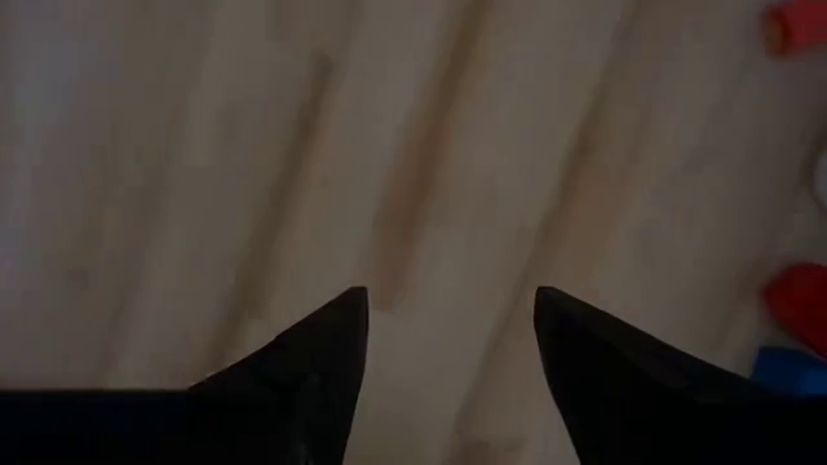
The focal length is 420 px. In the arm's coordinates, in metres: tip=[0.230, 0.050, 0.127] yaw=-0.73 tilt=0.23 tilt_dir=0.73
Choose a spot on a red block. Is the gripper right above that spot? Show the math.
Red block: at (796, 291)
Going straight down, the gripper lands at: (429, 242)
Error right in the image ≈ 0.216 m
Error up in the image ≈ -0.030 m
Image right, in the arm's axes = (cos(yaw), sin(yaw)) = (cos(-0.73), sin(-0.73)) = (0.745, -0.667)
Image up, in the arm's axes = (-sin(yaw), cos(yaw)) = (0.667, 0.745)
Move = error right × image right + error up × image up = 0.216 × (0.745, -0.667) + (-0.030) × (0.667, 0.745) = (0.141, -0.166) m
Target = tip + move = (0.230, 0.050) + (0.141, -0.166) = (0.371, -0.116) m
Distance to move = √(0.141² + (-0.166)²) = 0.218 m
Lined up (within 0.02 m)? 0.218 ≥ 0.02, so no
